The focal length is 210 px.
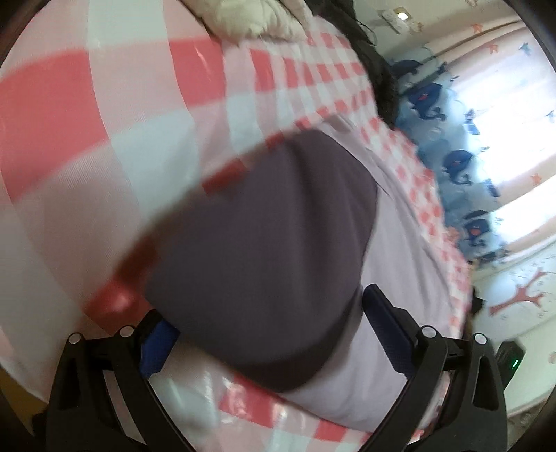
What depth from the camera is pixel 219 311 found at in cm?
8.3

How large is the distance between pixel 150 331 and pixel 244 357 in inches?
1.69

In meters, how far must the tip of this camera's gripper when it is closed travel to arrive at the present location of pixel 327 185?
0.072

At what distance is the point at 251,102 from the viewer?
167 mm

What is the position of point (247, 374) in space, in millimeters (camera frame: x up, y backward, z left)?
(-73, -89, 14)

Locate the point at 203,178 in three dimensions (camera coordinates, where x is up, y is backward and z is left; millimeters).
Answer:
(30, -126, 44)

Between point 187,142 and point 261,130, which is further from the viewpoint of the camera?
point 261,130

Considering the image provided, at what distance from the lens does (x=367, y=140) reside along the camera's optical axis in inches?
22.47

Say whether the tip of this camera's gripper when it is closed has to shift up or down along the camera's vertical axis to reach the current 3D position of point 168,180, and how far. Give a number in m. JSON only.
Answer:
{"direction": "up", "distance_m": 0.058}

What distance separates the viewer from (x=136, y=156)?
7.7 cm

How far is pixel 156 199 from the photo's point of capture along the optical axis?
9.1 centimetres

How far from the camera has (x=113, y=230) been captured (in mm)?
70

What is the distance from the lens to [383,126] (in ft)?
2.220

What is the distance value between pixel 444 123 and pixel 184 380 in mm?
1224

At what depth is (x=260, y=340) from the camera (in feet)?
0.284

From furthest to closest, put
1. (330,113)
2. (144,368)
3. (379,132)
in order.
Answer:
(379,132), (330,113), (144,368)

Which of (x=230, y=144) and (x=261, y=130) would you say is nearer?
(x=230, y=144)

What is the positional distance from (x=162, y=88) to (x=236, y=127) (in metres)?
0.077

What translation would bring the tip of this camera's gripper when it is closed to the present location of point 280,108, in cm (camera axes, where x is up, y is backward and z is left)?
(17.9, -10.4, -0.6)

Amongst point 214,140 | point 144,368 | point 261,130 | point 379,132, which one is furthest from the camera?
point 379,132

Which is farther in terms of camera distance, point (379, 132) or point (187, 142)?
point (379, 132)

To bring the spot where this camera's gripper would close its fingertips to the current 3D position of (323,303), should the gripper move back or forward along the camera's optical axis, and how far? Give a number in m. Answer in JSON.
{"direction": "back", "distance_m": 0.026}

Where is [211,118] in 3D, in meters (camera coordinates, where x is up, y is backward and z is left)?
(0.070, -0.122, 0.041)

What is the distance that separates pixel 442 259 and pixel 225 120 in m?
1.013

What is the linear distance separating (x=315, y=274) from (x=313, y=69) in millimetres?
436

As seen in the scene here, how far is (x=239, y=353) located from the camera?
0.083 m

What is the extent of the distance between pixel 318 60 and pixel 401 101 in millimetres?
663
